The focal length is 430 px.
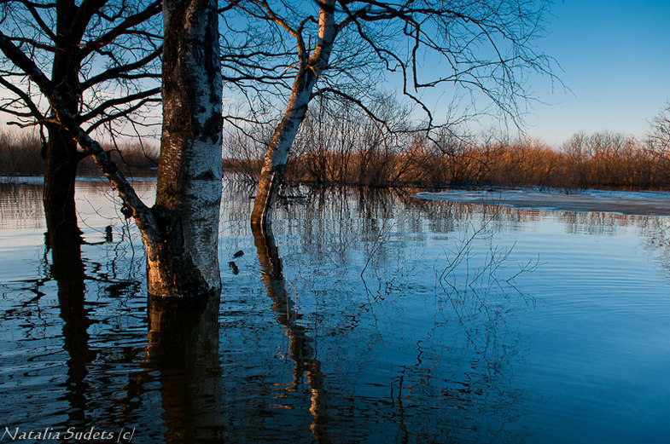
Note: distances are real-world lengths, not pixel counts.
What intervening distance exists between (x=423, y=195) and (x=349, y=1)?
13377 mm

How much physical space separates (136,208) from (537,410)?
9.60 feet

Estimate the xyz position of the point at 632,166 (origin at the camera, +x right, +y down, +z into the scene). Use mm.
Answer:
(22107, -4117, 31578)

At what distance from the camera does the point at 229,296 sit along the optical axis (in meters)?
3.85

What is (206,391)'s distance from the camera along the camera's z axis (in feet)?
7.04

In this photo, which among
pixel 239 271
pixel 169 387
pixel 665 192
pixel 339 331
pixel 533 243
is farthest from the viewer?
pixel 665 192

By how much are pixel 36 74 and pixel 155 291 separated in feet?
6.11

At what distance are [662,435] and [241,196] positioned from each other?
17.8 m

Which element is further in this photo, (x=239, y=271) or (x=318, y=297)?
(x=239, y=271)

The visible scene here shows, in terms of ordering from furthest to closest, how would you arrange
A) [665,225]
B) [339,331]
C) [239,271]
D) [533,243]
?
1. [665,225]
2. [533,243]
3. [239,271]
4. [339,331]

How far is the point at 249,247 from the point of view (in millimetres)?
6367

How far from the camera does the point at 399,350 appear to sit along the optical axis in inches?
105

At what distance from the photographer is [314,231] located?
812 centimetres

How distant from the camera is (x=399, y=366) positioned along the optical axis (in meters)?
2.44

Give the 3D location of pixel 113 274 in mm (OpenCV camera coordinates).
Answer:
(-2411, 577, 4641)

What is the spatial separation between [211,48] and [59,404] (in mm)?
2718

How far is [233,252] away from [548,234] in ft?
18.1

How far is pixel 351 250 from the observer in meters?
6.04

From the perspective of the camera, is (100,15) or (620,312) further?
(100,15)

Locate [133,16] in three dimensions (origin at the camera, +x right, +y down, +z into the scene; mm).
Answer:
(-3752, -3832, 7926)

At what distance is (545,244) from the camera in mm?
6621

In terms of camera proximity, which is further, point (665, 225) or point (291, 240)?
point (665, 225)

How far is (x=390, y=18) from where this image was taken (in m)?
6.64
